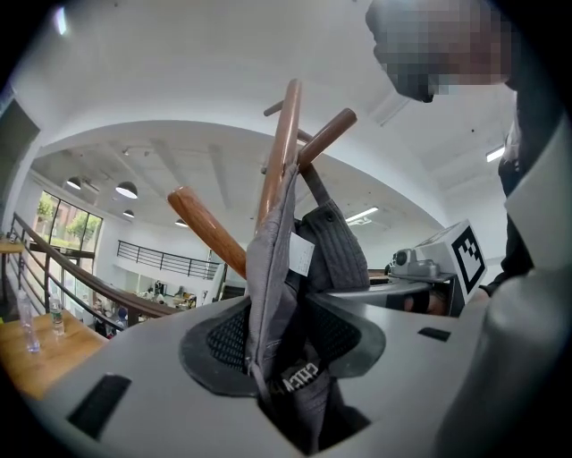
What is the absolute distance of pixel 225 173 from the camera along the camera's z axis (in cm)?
351.3

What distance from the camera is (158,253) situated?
5.140 m

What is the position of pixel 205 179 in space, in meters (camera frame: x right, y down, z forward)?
(-2.540, -1.661, 3.824)

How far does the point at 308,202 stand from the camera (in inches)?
180.03

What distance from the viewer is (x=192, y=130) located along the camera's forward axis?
0.743 meters

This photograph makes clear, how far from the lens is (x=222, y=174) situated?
11.795 feet

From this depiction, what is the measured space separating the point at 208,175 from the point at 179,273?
16.268 ft

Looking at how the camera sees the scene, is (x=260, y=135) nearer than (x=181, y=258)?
Yes

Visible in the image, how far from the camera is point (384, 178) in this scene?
1.132 meters

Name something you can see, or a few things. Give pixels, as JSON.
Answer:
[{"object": "coat stand", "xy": [281, 135]}]

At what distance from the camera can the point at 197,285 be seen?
5.589 metres

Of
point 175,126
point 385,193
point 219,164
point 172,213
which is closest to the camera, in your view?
point 175,126

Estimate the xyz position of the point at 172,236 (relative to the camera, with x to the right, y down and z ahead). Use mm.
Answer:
(-5526, 277, 5602)

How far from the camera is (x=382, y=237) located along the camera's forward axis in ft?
14.948

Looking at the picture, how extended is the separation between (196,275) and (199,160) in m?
5.290

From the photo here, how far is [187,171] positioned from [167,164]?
630 millimetres

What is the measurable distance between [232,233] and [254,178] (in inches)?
147.50

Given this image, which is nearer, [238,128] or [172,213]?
[238,128]
